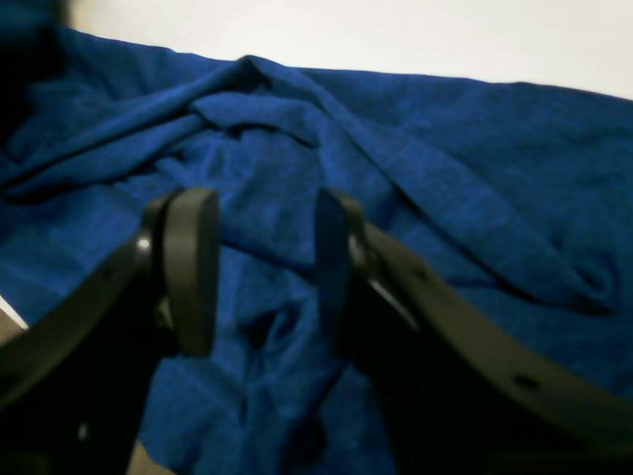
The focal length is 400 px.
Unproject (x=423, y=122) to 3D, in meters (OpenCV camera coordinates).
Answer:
(0.047, -0.051, 0.181)

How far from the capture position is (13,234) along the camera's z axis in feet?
0.795

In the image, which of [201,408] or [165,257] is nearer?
[165,257]

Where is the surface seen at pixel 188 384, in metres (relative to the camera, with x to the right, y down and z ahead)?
(-0.062, 0.072, 0.189)

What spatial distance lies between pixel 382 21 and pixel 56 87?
207 mm

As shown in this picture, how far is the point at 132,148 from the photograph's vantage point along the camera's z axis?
214mm

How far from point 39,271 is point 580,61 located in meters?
0.296

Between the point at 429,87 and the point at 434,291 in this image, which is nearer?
the point at 434,291

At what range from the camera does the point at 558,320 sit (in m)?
0.156

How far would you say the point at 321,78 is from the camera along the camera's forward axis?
192 mm

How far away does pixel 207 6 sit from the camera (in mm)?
235

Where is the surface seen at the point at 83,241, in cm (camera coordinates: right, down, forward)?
(-13.7, 0.3, 22.4)

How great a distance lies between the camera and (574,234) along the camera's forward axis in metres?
0.159

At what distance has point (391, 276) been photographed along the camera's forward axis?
0.082 meters

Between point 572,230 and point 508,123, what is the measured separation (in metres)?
0.049

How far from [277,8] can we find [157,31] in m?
0.083

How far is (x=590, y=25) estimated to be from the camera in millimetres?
173

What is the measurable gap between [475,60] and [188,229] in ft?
0.527

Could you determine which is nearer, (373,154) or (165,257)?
(165,257)

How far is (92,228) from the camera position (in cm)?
22.2

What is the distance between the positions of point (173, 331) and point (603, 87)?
0.187m
